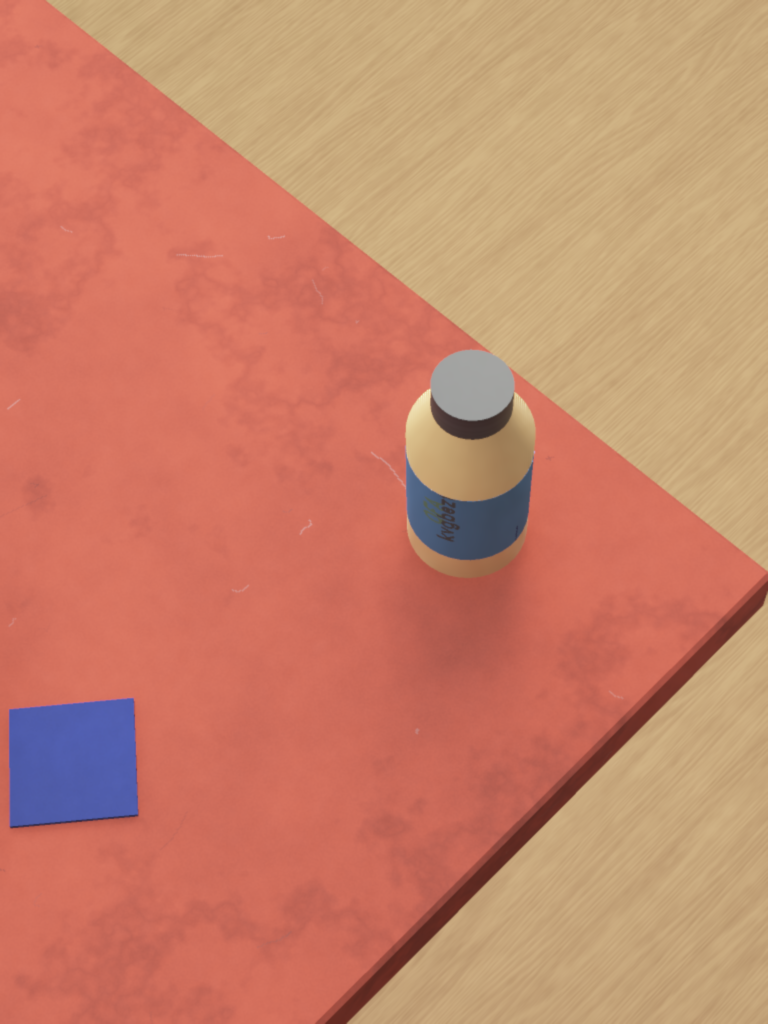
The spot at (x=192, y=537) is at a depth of 815 millimetres.
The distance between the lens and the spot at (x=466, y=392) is 725 millimetres.
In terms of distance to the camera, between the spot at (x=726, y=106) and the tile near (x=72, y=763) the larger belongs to the spot at (x=726, y=106).
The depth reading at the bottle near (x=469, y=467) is 738 millimetres.
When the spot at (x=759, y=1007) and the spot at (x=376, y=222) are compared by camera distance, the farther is the spot at (x=376, y=222).
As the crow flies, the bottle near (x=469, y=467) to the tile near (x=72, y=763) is 186 millimetres.
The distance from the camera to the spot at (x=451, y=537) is 777 millimetres.
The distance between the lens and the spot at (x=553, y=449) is 832 millimetres.
